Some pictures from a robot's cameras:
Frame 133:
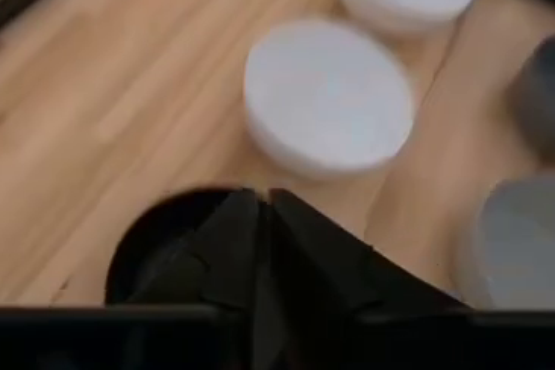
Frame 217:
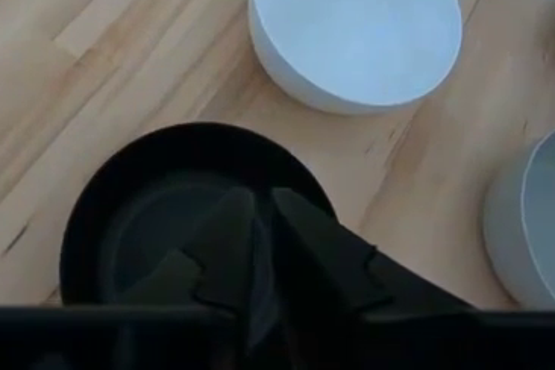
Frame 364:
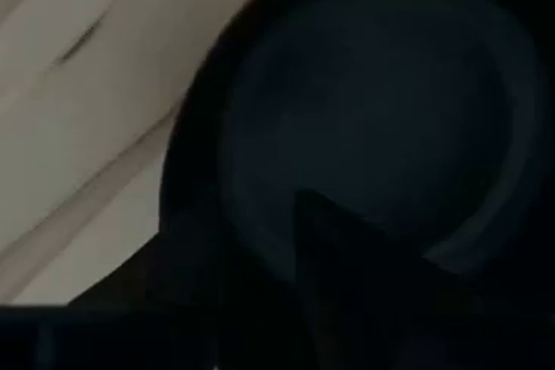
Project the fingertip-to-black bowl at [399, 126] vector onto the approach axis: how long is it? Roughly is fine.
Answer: about 7 cm
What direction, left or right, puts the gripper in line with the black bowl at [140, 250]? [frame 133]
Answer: left
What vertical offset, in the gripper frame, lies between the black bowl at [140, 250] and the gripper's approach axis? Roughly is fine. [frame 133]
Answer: 15 cm down
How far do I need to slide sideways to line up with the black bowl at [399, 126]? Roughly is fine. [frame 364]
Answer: 5 cm to the right
